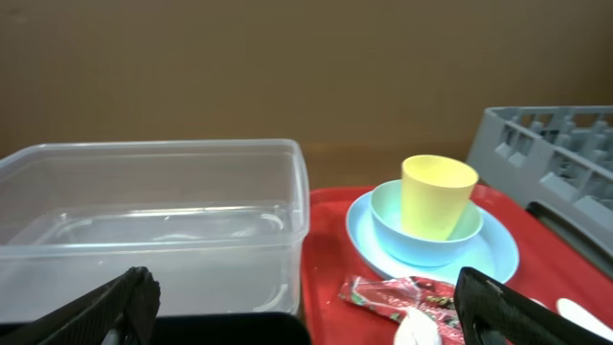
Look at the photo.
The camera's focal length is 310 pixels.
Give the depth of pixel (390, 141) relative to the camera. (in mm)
648 mm
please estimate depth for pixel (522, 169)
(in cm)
43.0 cm
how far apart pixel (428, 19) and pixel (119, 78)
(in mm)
562 mm
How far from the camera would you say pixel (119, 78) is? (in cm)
55.1 cm
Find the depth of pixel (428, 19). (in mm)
551 mm
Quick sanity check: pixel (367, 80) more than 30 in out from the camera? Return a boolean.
False
